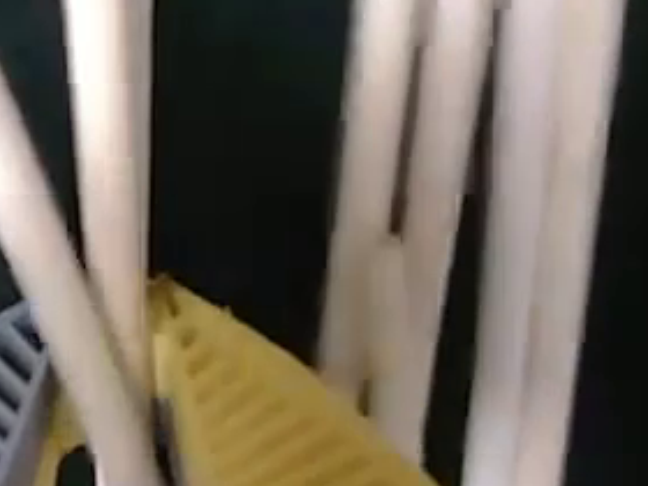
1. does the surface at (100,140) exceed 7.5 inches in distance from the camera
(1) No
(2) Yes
1
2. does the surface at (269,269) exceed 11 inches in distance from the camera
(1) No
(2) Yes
1
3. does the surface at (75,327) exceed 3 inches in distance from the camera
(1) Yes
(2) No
1
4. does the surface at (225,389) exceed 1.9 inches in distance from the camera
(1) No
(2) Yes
2
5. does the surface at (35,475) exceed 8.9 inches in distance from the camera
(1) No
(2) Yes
1
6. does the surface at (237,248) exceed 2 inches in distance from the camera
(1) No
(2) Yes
2
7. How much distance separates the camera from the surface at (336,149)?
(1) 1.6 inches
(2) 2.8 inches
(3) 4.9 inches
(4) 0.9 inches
3
